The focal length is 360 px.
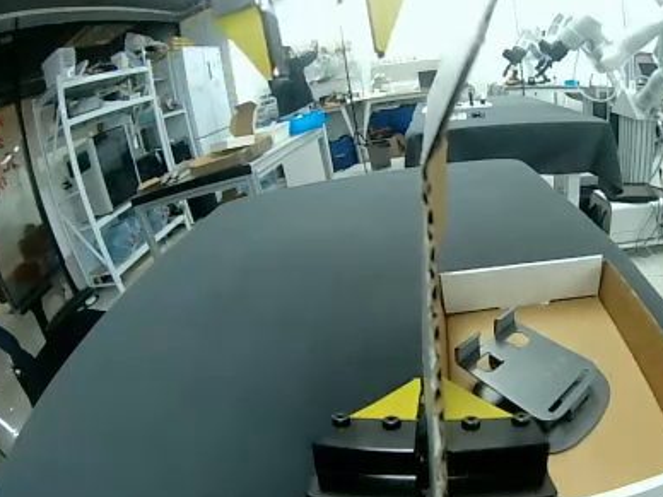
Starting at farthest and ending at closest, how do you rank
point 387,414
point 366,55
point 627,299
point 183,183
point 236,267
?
1. point 366,55
2. point 183,183
3. point 236,267
4. point 627,299
5. point 387,414

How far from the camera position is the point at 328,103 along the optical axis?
4.070 metres

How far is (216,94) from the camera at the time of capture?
148.83 inches

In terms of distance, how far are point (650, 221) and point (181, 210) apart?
3731 millimetres

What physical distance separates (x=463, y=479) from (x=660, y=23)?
1.555 meters

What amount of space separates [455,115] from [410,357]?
1.309 metres

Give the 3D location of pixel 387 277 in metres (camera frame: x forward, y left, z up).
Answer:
(0.375, -0.058, -0.031)

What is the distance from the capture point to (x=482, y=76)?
3.679 m

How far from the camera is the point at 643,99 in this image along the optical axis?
1.152 meters

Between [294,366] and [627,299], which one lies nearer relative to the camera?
[627,299]

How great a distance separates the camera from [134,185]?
9.190 ft

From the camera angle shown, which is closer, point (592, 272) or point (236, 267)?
point (592, 272)

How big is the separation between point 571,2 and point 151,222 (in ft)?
17.013

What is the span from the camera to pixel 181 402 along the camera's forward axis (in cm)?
28.2

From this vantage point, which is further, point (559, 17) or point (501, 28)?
point (501, 28)

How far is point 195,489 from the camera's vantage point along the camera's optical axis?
0.652ft

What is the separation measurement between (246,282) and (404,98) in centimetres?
389.5

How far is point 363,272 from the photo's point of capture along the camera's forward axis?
39.7 centimetres

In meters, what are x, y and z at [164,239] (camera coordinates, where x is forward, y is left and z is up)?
(3.234, 1.637, 0.088)

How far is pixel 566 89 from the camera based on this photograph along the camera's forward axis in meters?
2.946

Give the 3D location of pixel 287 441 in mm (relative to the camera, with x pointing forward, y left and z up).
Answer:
(223, 37, -130)

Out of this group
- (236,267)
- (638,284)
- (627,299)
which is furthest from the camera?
(236,267)

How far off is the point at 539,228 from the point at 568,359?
0.236 m
